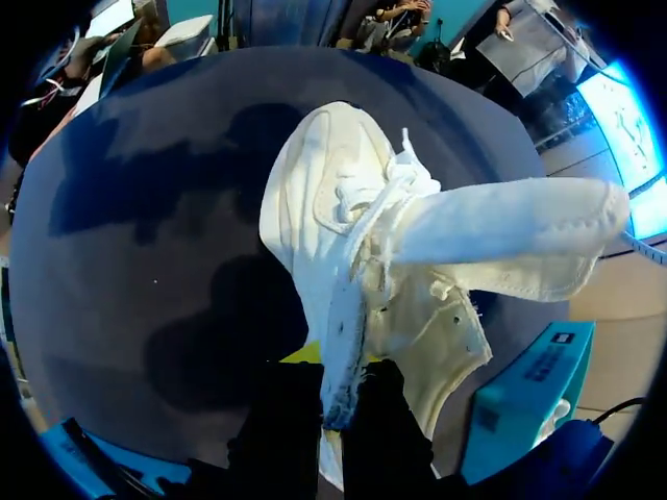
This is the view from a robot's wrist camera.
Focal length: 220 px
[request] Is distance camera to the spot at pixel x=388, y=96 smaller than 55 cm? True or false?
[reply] True.
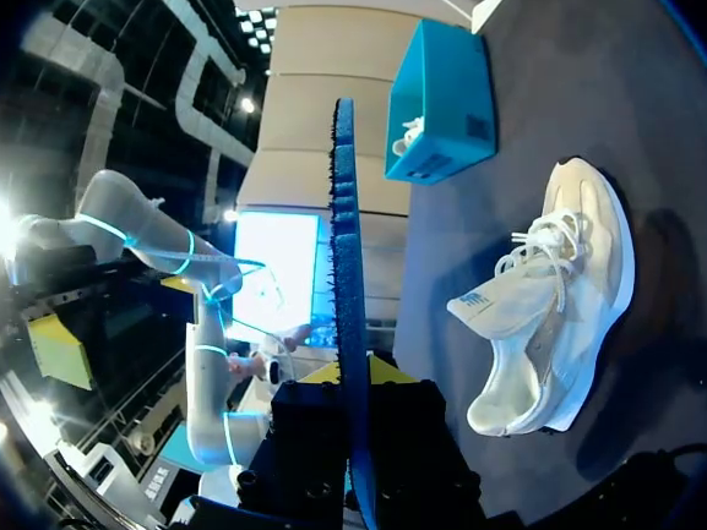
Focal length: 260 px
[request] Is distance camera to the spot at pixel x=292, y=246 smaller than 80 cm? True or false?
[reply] False.
